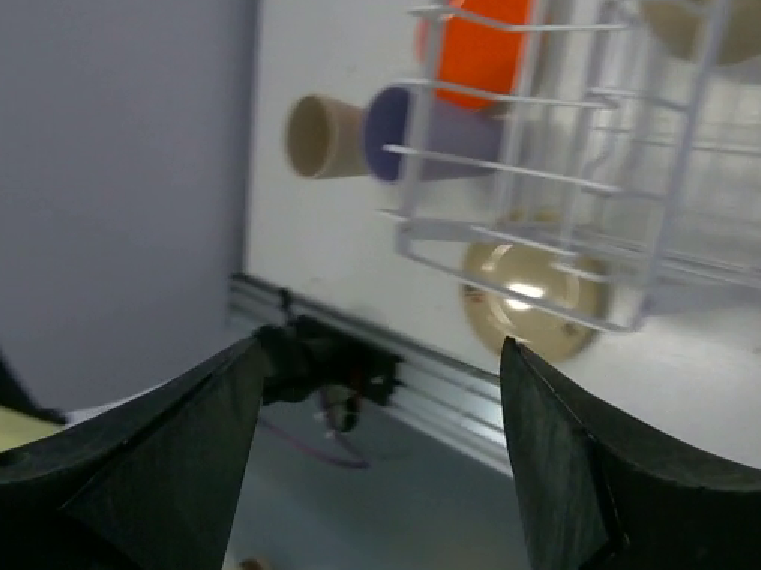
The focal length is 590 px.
The cup at (467, 134) doesn't move. Which way, right or left, does the dish rack at (710, 182) need to travel in the image to reach it?
A. left
B. right
A

Advancing 420 mm: do the gripper fingertips pass the dish rack at (710, 182)?
A. Yes
B. No
A

